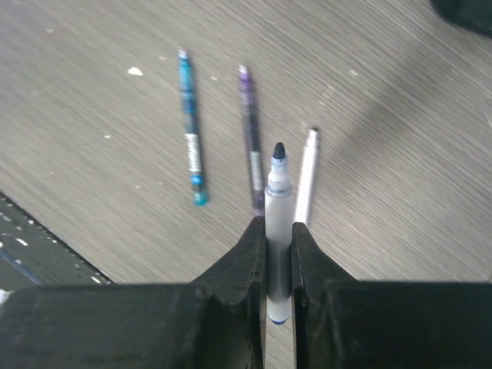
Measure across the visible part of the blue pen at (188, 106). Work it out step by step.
Physical size ≈ 12.1 cm
Edges: (183, 50), (199, 205)
Size in the image = √((199 - 183)² + (205 - 50)²) = 156 px
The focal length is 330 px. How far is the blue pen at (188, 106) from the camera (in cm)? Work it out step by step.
Depth = focal length · physical size / size in the image = 330 · 12.1 / 156 = 25.6 cm
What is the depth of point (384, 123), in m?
0.23
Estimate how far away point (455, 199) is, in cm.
23.6
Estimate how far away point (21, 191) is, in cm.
32.5
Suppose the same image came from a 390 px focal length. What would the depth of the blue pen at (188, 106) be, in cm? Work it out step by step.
Depth = focal length · physical size / size in the image = 390 · 12.1 / 156 = 30.2 cm
